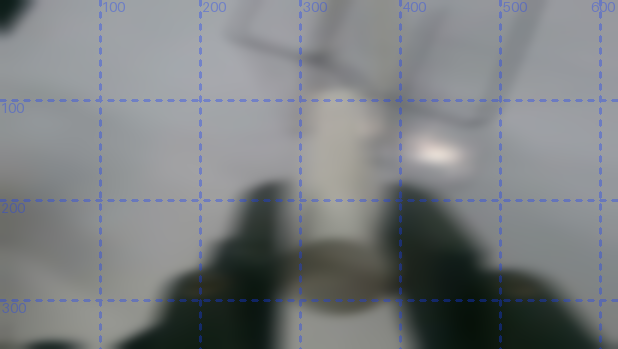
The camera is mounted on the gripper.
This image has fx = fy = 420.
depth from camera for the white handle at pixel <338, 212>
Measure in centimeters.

9.1 centimeters

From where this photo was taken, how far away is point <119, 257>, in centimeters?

29.6 centimeters

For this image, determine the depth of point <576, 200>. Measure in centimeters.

24.4 centimeters

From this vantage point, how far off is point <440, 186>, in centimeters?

26.4 centimeters

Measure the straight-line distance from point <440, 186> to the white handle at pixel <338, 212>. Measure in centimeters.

18.9 centimeters

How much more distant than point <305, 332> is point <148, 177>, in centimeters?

6.6 centimeters

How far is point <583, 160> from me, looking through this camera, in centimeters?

25.1 centimeters

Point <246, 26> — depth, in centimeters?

21.6 centimeters

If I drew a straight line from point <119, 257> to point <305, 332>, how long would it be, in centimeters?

14.7 centimeters

